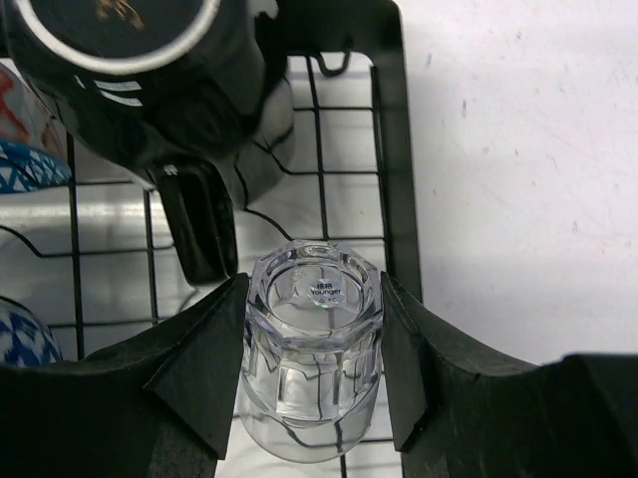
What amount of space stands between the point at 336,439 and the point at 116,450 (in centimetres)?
9.7

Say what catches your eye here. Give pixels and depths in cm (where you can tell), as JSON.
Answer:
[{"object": "black mug", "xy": [150, 70], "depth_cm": 9.1}, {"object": "clear glass cup", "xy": [314, 388]}]

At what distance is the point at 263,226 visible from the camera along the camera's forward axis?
0.23 meters

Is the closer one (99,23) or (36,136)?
(99,23)

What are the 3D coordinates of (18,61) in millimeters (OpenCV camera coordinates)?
(-75, -43, 94)

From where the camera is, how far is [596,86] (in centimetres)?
25.3

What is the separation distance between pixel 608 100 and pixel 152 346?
30.1 cm

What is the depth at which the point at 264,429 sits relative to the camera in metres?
0.14

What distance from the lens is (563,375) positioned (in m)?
0.04

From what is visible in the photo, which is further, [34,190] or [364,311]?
[34,190]

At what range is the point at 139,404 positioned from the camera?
0.06 meters

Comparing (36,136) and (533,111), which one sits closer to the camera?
(36,136)

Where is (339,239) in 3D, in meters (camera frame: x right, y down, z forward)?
(0.007, 0.001, 0.230)

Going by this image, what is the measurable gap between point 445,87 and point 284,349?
19.3cm

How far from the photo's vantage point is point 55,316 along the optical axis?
0.707 ft

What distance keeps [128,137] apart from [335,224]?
0.14 m

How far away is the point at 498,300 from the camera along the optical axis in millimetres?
240

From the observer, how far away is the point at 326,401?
13.6 centimetres
